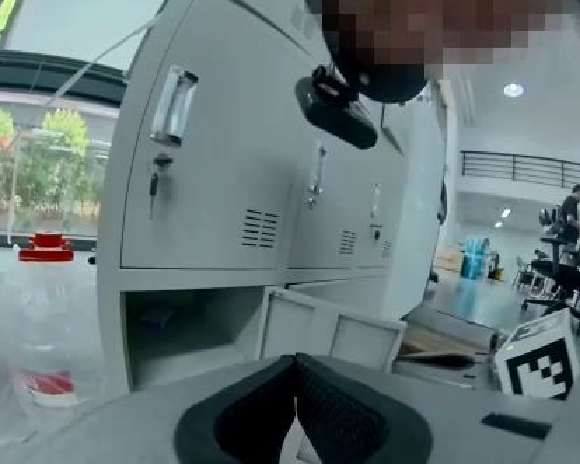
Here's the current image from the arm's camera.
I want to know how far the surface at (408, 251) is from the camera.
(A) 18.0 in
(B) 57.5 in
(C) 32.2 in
(C) 32.2 in
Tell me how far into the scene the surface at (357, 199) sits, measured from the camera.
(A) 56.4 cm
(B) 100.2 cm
(A) 56.4 cm
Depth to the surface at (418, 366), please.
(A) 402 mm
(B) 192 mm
(B) 192 mm
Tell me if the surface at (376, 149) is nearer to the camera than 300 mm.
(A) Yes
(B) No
(B) No
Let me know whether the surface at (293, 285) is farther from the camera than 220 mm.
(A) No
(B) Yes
(B) Yes
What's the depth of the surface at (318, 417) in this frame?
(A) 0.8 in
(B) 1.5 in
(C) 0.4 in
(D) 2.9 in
(D) 2.9 in
